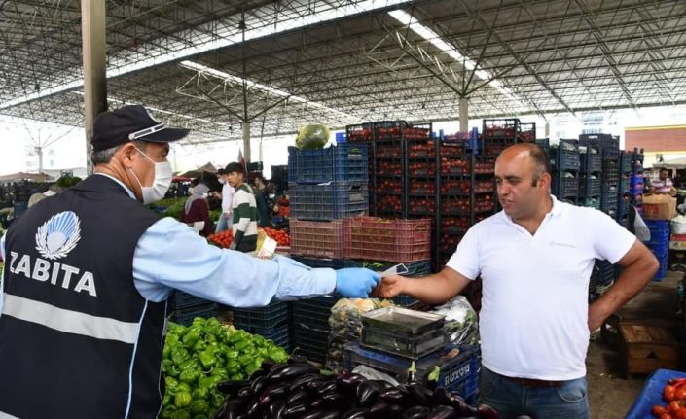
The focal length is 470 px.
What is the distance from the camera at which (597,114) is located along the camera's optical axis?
3269cm

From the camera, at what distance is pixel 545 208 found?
2260mm

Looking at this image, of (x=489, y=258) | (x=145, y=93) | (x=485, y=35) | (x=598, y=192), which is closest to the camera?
(x=489, y=258)

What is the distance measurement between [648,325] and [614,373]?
28.3 inches

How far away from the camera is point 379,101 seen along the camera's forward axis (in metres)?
29.3

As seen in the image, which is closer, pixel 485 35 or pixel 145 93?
pixel 485 35

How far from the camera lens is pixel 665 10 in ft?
49.6

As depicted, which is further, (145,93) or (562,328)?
(145,93)

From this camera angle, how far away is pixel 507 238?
88.7 inches

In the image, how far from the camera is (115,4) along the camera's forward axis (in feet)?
49.3

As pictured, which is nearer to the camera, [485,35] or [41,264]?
[41,264]

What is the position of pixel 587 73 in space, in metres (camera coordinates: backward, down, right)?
(-22.77, -6.57, 11.77)

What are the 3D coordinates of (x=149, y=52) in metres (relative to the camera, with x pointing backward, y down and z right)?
(-20.14, -6.68, -8.26)

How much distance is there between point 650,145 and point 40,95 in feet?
135

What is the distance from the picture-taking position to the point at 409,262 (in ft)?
15.6

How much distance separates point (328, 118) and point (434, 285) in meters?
34.0

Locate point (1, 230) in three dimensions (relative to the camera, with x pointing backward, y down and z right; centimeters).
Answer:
(-771, 35, -557)

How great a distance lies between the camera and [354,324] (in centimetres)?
351

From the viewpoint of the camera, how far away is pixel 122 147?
5.65ft

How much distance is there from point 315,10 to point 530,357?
50.3 feet

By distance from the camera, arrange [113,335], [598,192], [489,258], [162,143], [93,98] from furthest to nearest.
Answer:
[598,192], [93,98], [489,258], [162,143], [113,335]

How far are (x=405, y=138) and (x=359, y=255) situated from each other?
6.64 ft

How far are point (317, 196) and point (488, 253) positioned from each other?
3128 millimetres
